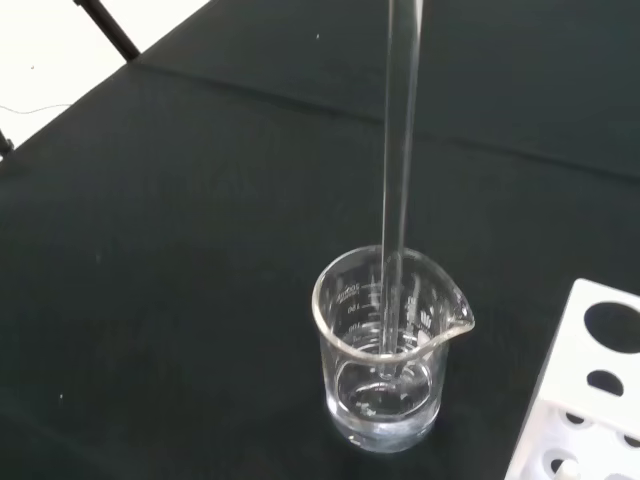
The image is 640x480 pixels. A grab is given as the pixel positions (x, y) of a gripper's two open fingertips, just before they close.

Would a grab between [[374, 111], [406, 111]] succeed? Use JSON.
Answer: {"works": true}

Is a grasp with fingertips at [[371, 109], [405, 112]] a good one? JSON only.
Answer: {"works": true}

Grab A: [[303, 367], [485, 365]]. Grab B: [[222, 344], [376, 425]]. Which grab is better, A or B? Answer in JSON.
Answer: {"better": "A", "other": "slips"}

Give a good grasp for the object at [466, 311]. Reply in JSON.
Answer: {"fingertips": [[301, 332], [483, 340]]}

